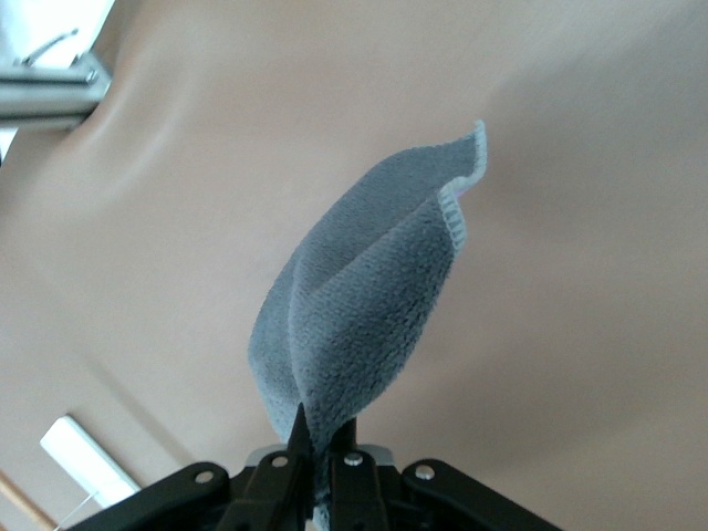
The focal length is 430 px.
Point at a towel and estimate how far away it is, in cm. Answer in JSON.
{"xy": [347, 306], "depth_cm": 14.2}
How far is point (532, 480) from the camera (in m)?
0.410
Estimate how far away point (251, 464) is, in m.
0.125
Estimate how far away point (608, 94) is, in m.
0.284
